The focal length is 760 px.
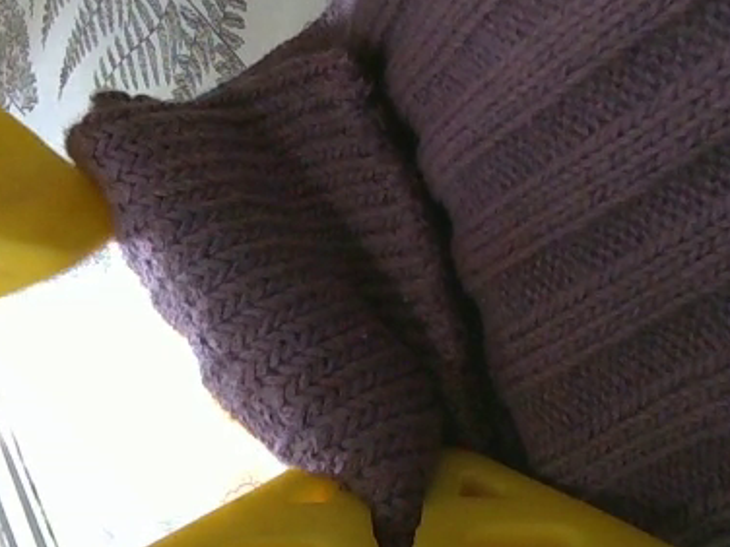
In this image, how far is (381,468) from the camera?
7.9cm

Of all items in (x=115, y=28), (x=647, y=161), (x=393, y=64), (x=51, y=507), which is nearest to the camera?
(x=647, y=161)

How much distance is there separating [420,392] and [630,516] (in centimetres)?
2.5

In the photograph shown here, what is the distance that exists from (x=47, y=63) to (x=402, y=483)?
0.181 metres

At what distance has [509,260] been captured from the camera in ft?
0.262

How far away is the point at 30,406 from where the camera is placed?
260mm

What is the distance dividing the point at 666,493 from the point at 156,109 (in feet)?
0.233

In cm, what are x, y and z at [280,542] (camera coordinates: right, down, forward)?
(-0.8, 2.5, 7.3)

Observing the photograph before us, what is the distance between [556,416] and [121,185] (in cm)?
5.5

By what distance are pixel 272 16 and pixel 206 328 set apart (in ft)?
0.227

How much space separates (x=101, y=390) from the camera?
21.2 centimetres

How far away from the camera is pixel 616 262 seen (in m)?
0.072

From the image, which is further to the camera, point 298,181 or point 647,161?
point 298,181

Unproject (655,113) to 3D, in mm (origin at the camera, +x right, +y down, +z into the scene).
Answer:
(26, -14, 66)

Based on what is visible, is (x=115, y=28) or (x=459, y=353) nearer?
(x=459, y=353)

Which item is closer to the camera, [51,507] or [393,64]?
[393,64]

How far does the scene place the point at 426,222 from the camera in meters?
0.087

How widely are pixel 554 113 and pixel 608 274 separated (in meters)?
0.016

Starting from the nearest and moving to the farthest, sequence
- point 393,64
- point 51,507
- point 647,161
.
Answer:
1. point 647,161
2. point 393,64
3. point 51,507

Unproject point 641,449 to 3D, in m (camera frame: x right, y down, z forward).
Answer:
(0.027, 0.017, 0.075)

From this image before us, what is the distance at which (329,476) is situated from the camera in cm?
8.2

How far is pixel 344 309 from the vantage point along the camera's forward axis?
0.085 m

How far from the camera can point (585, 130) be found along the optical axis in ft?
0.230
